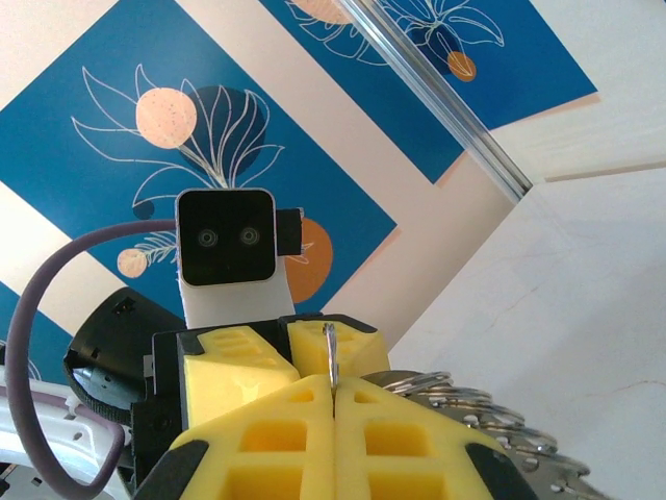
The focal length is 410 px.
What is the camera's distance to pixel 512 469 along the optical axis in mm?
58

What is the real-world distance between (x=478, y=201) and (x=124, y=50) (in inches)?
27.76

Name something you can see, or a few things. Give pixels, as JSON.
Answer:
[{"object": "keyring", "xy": [470, 404]}]

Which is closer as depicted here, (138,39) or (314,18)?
(138,39)

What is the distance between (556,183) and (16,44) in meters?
0.926

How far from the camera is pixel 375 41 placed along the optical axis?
75.8 centimetres

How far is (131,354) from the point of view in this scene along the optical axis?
0.224 m

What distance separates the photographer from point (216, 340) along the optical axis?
0.137m

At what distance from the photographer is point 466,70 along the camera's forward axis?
2.292 ft

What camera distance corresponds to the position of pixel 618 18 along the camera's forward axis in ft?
1.489

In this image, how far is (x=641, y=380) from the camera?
35.8cm

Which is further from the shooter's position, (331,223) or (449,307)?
(331,223)

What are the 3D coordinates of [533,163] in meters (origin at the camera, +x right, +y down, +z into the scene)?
(0.381, -0.164, 0.765)

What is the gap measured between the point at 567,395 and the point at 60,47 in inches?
34.06

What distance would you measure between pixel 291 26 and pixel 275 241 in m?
0.674

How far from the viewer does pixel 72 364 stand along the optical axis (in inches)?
8.82

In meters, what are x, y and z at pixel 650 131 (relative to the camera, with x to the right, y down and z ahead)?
(0.421, -0.156, 0.533)
